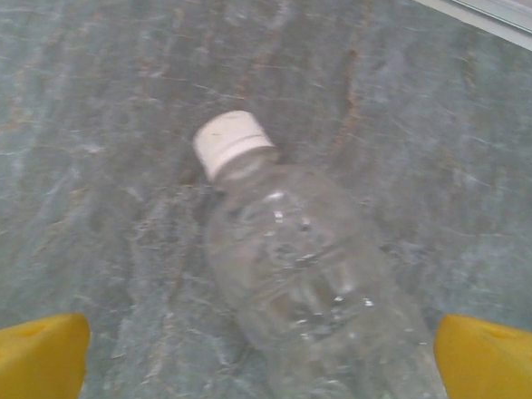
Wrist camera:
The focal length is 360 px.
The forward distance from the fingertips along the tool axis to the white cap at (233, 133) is 7.4 centimetres.
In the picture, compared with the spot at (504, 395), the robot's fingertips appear higher.
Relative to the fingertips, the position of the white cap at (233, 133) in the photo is higher.
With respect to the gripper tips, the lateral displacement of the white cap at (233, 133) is 1.2 centimetres to the left.
